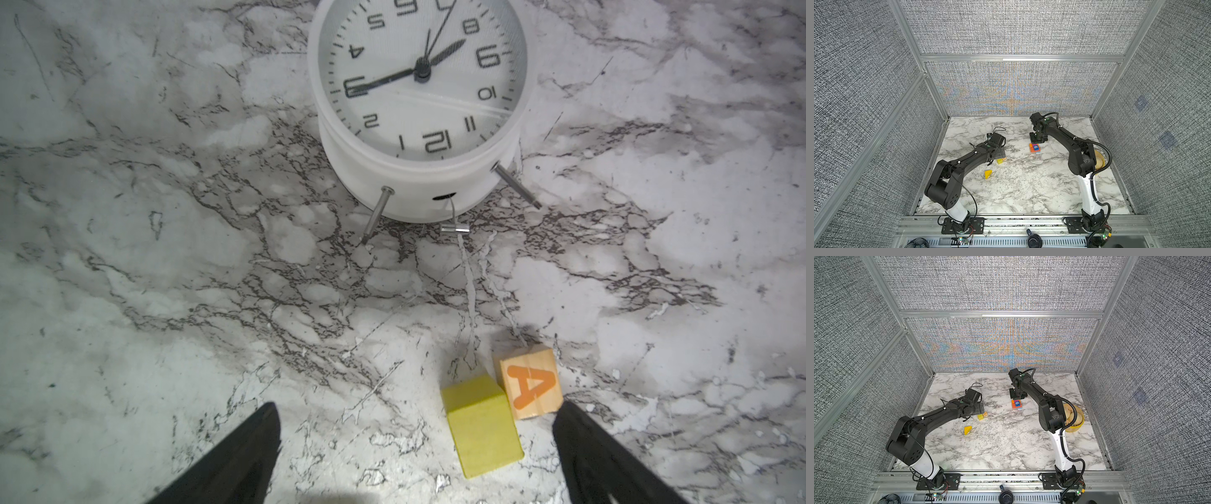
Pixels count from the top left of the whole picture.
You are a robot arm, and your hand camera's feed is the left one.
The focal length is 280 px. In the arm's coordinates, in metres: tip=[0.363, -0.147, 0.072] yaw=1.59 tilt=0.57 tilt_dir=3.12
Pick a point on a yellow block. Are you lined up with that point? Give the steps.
Yellow block: at (481, 425)
Where the gripper would land: (408, 366)
Gap right in the picture ≈ 0.034 m
Gap up in the picture ≈ -0.019 m
Picture right, in the arm's axes = (cos(yaw), sin(yaw)) = (cos(1.59), sin(1.59)) = (-0.019, 1.000)
Picture up, in the arm's axes = (-sin(yaw), cos(yaw)) = (-1.000, -0.019)
Move = gap right × picture right + gap up × picture up = 0.034 × (-0.019, 1.000) + (-0.019) × (-1.000, -0.019) = (0.018, 0.034) m
Goal = tip + move = (0.363, -0.147) + (0.018, 0.034) = (0.381, -0.113) m
Length of the move = √(0.018² + 0.034²) = 0.038 m
Lined up (within 0.02 m)? 0.038 ≥ 0.02, so no
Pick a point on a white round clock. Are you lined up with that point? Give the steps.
White round clock: at (418, 99)
Where the gripper would land: (408, 366)
Gap right in the picture ≈ 0.004 m
Gap up in the picture ≈ 0.123 m
Picture right, in the arm's axes = (cos(yaw), sin(yaw)) = (cos(1.59), sin(1.59)) = (-0.019, 1.000)
Picture up, in the arm's axes = (-sin(yaw), cos(yaw)) = (-1.000, -0.019)
Move = gap right × picture right + gap up × picture up = 0.004 × (-0.019, 1.000) + 0.123 × (-1.000, -0.019) = (-0.123, 0.002) m
Goal = tip + move = (0.363, -0.147) + (-0.123, 0.002) = (0.240, -0.145) m
Length of the move = √((-0.123)² + 0.002²) = 0.123 m
Lined up (within 0.02 m)? 0.123 ≥ 0.02, so no
